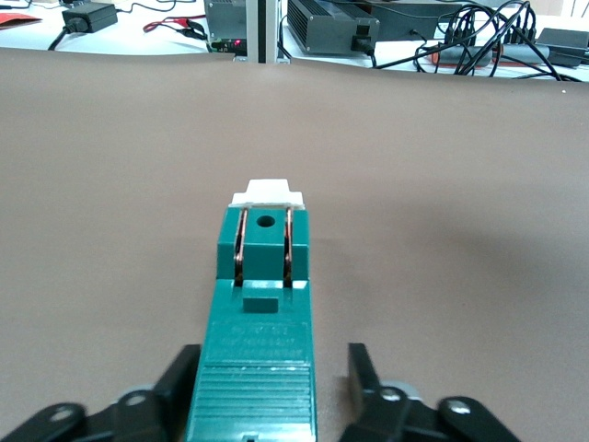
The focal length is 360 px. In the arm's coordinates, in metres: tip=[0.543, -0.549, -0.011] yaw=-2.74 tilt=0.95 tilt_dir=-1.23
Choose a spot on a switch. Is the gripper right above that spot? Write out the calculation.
Switch: at (261, 308)
Spot straight below the gripper: (275, 359)
Offset right in the picture: about -0.006 m
Offset up in the picture: about 0.005 m
Picture right, in the arm's axes = (cos(yaw), sin(yaw)) = (cos(-2.74), sin(-2.74)) = (-0.920, -0.391)
Picture up, in the arm's axes = (-sin(yaw), cos(yaw)) = (0.391, -0.920)
Move = offset right * picture right + offset up * picture up = -0.006 * (-0.920, -0.391) + 0.005 * (0.391, -0.920) = (0.007, -0.002) m
Target = tip + move = (0.543, -0.549) + (0.007, -0.002) = (0.550, -0.551) m
Distance to move = sqrt(0.007^2 + (-0.002)^2) = 0.007 m
Lined up (within 0.02 m)? 0.007 < 0.02, so yes
